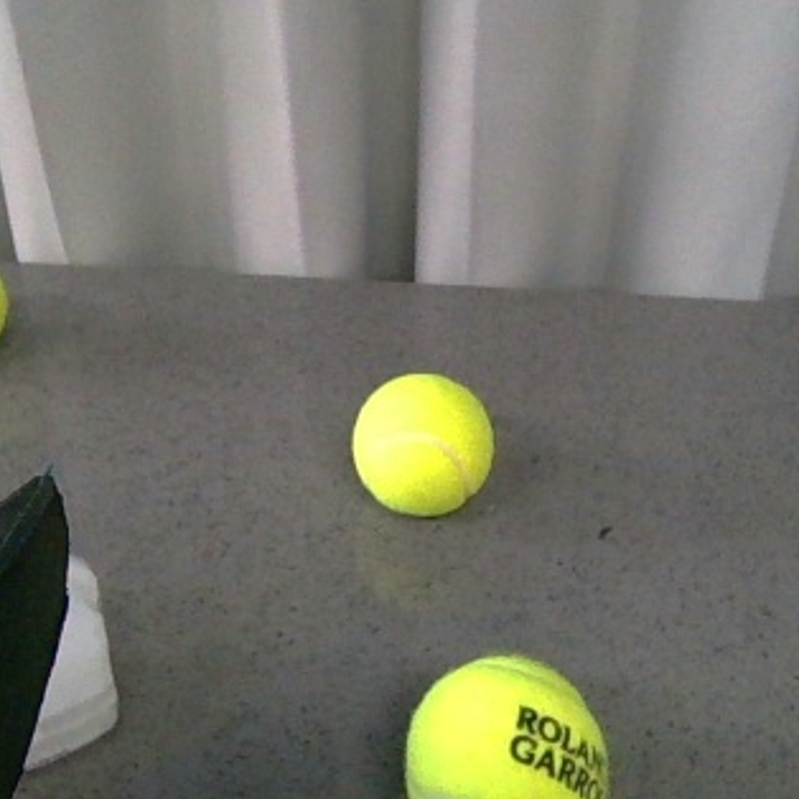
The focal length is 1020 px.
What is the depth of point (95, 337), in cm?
63.3
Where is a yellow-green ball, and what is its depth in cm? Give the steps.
Pixel: (507, 764)
Edges: (405, 767), (609, 767)
Size in the image = 609 − 405 = 204 px
True size ≈ 6.6 cm
Distance from the camera = focal length × true size / size in the image = 1020 × 6.6 / 204 = 33.0 cm
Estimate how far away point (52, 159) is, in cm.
66.3
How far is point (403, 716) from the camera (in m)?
0.396
